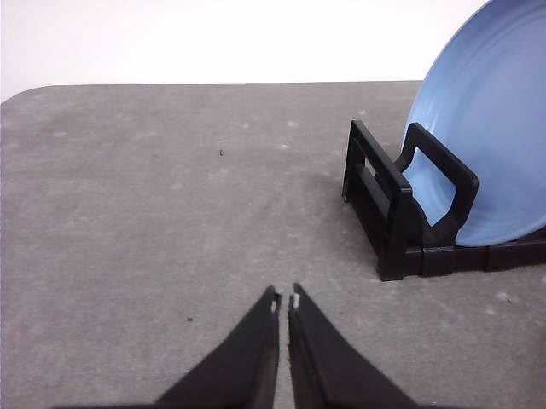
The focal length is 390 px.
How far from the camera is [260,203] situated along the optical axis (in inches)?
14.69

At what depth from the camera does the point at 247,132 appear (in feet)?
1.685

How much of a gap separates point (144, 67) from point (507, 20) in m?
0.559

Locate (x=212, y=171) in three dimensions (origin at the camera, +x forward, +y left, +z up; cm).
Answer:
(42.4, 7.8, 3.5)

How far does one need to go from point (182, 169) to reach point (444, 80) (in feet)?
0.924

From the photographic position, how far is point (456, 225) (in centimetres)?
27.3

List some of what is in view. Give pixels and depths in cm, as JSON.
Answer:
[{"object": "blue plate", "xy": [496, 127], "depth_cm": 31.3}]

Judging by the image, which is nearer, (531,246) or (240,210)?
(531,246)

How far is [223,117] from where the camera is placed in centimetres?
55.8

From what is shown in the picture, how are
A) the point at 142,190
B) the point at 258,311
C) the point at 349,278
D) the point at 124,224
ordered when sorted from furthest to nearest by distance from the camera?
1. the point at 142,190
2. the point at 124,224
3. the point at 349,278
4. the point at 258,311

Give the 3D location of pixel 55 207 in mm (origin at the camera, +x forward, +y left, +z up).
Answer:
(365, 213, -4)

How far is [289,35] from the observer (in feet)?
2.162

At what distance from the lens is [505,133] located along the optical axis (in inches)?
11.91

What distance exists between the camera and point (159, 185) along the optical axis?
15.74 inches

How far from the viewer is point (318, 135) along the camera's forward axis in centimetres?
50.7

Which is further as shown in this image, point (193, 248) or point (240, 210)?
point (240, 210)

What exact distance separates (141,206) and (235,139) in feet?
0.558

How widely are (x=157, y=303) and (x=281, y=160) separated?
0.231 metres
